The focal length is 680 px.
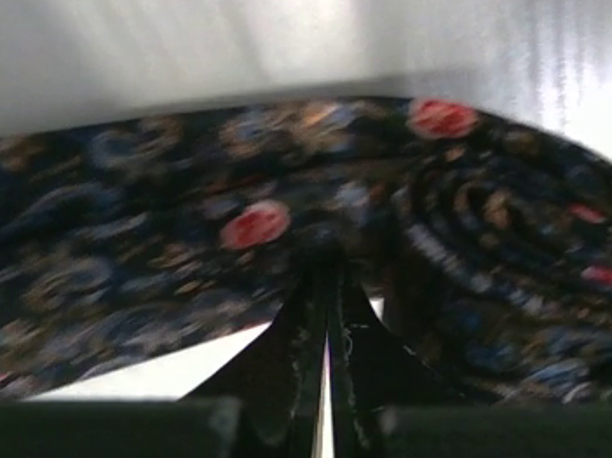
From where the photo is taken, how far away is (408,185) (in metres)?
0.134

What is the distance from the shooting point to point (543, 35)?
13.0 centimetres

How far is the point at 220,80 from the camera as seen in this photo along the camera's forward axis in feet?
0.367

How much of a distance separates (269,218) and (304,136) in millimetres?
17

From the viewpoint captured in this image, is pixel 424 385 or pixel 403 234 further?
pixel 403 234

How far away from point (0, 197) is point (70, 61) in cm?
2.5

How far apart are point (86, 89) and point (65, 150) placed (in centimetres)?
1.0

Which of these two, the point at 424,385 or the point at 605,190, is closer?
the point at 424,385

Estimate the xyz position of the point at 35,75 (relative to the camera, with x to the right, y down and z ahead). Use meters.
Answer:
(-0.040, -0.023, 0.100)

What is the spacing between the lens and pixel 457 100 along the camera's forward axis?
0.133 m

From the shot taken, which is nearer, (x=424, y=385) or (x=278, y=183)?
(x=424, y=385)

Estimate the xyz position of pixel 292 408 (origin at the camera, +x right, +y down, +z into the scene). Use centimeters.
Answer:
(-0.1, 2.0, 7.7)

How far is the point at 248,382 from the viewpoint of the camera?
8.6 centimetres

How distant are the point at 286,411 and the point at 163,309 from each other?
5.9 cm

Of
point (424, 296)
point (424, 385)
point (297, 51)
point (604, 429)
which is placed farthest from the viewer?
point (424, 296)

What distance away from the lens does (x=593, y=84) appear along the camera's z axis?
0.475ft

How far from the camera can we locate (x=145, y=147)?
111mm

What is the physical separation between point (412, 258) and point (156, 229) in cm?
5.1

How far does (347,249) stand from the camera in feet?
0.448

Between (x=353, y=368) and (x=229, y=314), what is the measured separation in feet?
0.162

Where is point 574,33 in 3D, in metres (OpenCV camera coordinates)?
(0.056, -0.040, 0.133)

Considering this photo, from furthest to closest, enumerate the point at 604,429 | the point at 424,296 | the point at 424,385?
the point at 424,296
the point at 424,385
the point at 604,429

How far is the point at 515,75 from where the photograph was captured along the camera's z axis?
13.5 centimetres
